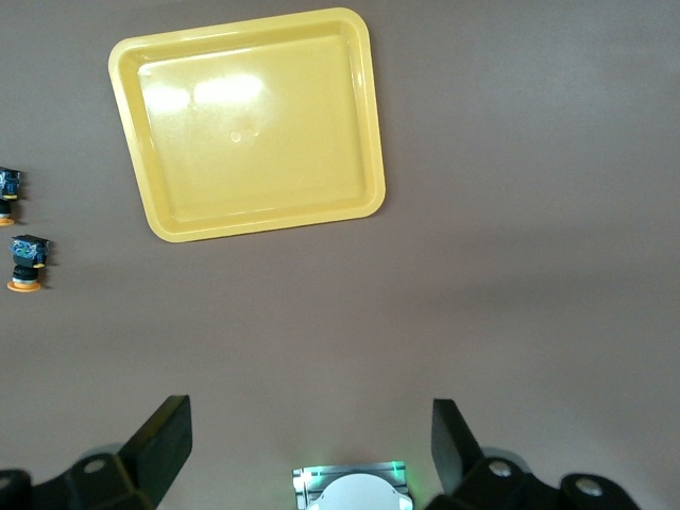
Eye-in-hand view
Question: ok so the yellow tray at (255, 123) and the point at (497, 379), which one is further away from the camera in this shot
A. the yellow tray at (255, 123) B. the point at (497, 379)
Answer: B.

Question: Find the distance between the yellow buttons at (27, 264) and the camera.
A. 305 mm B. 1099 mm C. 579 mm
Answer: C.

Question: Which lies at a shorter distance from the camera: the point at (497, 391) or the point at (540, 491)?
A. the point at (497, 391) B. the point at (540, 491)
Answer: B.

